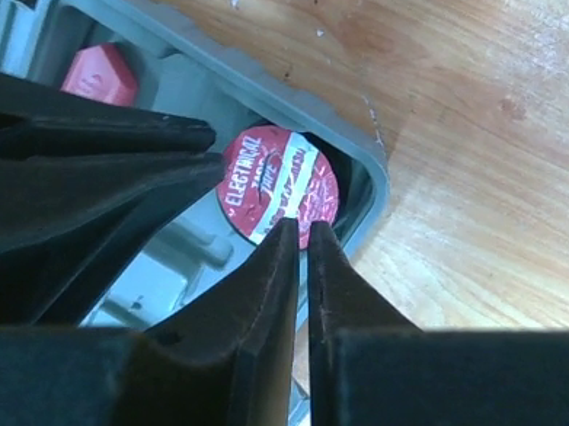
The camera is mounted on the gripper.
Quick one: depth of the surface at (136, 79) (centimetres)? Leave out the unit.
19.6
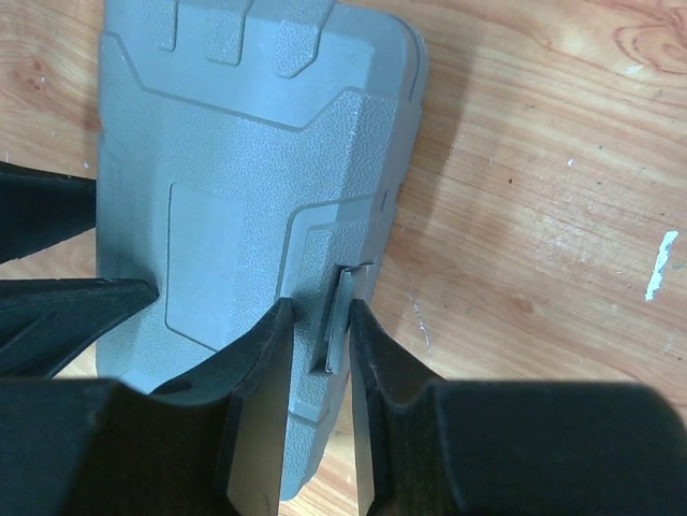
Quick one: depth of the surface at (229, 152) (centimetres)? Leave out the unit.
14.1
